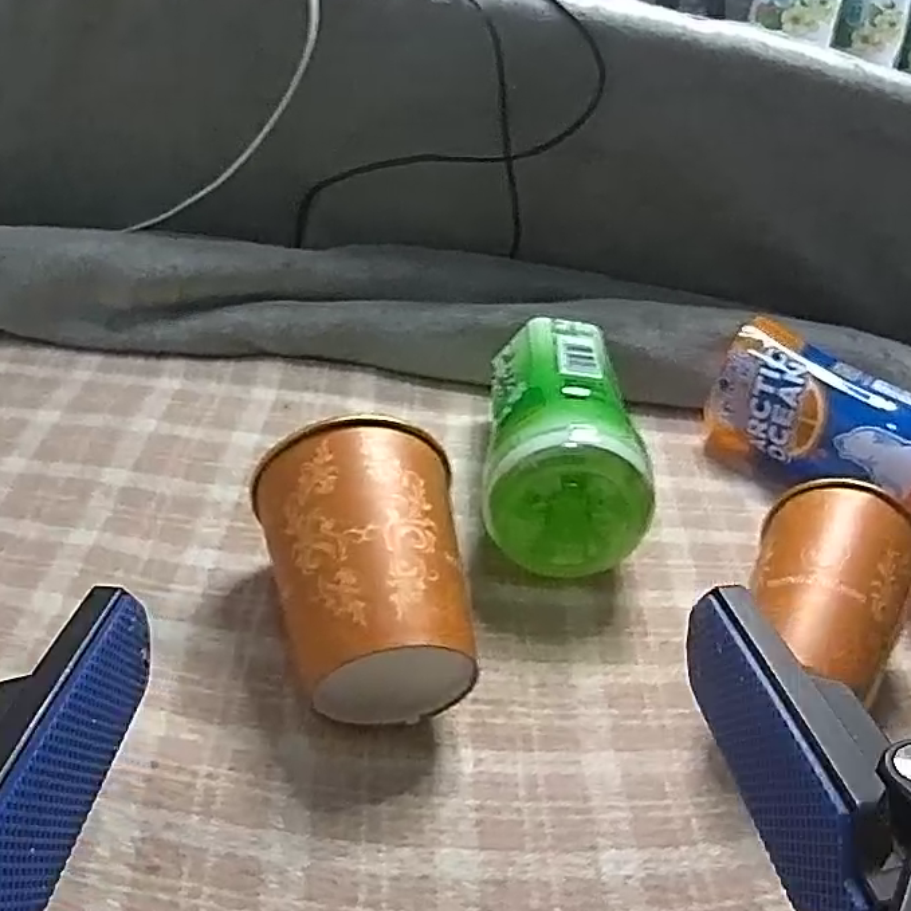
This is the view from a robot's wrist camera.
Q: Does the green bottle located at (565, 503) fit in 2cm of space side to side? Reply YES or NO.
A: NO.
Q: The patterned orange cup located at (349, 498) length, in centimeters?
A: ~10.0cm.
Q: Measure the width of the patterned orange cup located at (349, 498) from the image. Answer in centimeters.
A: ~5.7cm.
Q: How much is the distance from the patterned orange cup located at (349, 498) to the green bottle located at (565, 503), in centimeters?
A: ~8.9cm.
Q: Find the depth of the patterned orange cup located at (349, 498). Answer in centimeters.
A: ~25.3cm.
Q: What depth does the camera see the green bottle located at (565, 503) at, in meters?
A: ~0.299m.
